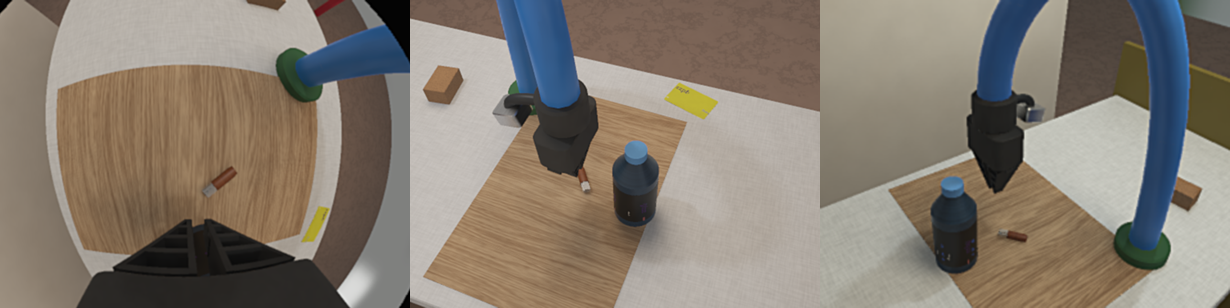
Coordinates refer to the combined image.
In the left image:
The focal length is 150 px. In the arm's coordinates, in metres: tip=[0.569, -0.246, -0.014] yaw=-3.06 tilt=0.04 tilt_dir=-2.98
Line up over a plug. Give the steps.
Plug: at (220, 181)
Where the gripper would land: (189, 189)
Offset right in the image ≈ 0.036 m
Offset up in the image ≈ 0.013 m
Image right, in the arm's axes = (cos(yaw), sin(yaw)) = (cos(-3.06), sin(-3.06)) = (-0.997, -0.082)
Image up, in the arm's axes = (-sin(yaw), cos(yaw)) = (0.082, -0.997)
Move = offset right * image right + offset up * image up = 0.036 * (-0.997, -0.082) + 0.013 * (0.082, -0.997) = (-0.035, -0.016) m
Goal = tip + move = (0.569, -0.246) + (-0.035, -0.016) = (0.534, -0.262) m
Distance to move = sqrt((-0.035)^2 + (-0.016)^2) = 0.038 m
Already lined up (within 0.02 m)? 0.038 >= 0.02, so no
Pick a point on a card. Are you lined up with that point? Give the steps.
Card: at (316, 224)
Where the gripper would land: (189, 189)
Offset right in the image ≈ 0.270 m
Offset up in the image ≈ -0.090 m
Image right, in the arm's axes = (cos(yaw), sin(yaw)) = (cos(-3.06), sin(-3.06)) = (-0.997, -0.082)
Image up, in the arm's axes = (-sin(yaw), cos(yaw)) = (0.082, -0.997)
Move = offset right * image right + offset up * image up = 0.270 * (-0.997, -0.082) + (-0.090) * (0.082, -0.997) = (-0.277, 0.068) m
Goal = tip + move = (0.569, -0.246) + (-0.277, 0.068) = (0.292, -0.178) m
Distance to move = sqrt((-0.277)^2 + 0.068^2) = 0.285 m
Lined up (within 0.02 m)? 0.285 >= 0.02, so no
